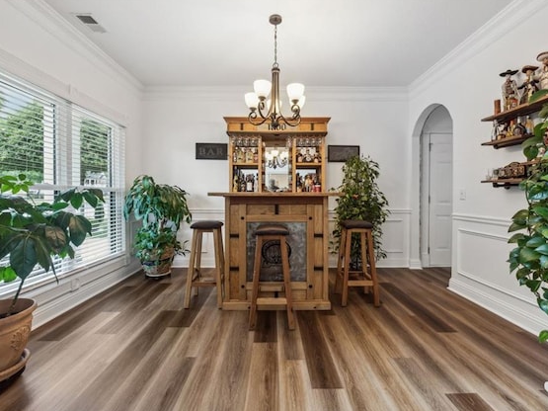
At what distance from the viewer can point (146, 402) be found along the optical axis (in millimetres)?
1412

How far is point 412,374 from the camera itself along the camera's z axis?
5.30ft

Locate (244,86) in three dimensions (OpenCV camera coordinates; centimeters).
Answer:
(-43, -175, 389)

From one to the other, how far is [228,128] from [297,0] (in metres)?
1.90

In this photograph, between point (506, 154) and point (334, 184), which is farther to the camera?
point (334, 184)

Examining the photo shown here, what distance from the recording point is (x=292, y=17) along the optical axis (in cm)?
231

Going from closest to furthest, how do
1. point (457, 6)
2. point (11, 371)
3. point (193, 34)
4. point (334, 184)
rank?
point (11, 371), point (457, 6), point (193, 34), point (334, 184)

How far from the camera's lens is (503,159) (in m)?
2.41

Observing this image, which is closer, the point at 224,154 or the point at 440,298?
the point at 440,298

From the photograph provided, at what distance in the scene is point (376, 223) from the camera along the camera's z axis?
3706mm

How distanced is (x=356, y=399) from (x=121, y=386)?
52.0 inches

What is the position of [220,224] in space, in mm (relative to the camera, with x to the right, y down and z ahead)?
(-525, 189, 2617)

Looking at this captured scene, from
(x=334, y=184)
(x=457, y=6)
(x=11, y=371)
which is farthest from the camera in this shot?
(x=334, y=184)

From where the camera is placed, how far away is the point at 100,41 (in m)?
2.76

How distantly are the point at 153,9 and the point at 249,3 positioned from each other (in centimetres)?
83

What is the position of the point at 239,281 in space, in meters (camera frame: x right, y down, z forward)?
(-0.33, 0.72, 2.55)

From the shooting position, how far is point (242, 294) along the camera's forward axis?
8.36ft

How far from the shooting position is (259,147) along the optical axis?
369 cm

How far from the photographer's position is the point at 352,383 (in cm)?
154

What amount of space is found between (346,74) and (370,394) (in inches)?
135

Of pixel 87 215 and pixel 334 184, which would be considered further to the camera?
pixel 334 184

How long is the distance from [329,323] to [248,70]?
3051 mm

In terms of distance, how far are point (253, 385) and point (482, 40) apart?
359 cm
